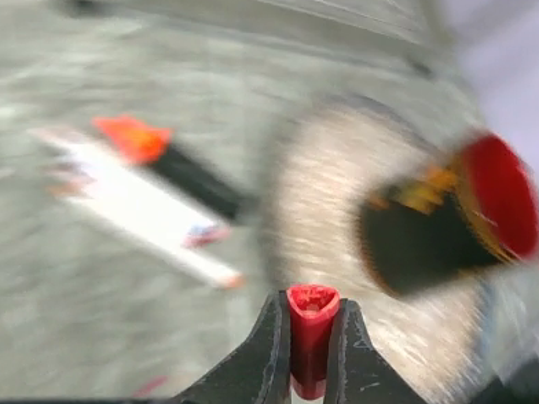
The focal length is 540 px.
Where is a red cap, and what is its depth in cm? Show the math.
Location: (505, 194)
Edges: (481, 138), (531, 255)
Span in pixels = √((531 − 481)² + (255 − 138)²) = 127 px
True span ≈ 9.3 cm
Distance = focal length × true span ÷ span in pixels = 540 × 9.3 ÷ 127 = 39.5 cm
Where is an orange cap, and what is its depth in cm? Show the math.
Location: (139, 140)
Edges: (96, 126), (163, 150)
Span in pixels = √((163 − 96)² + (150 − 126)²) = 71 px
True span ≈ 3.9 cm
Distance = focal length × true span ÷ span in pixels = 540 × 3.9 ÷ 71 = 29.7 cm
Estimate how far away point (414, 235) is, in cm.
38.8
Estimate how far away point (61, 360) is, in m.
0.26
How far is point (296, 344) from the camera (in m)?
0.11
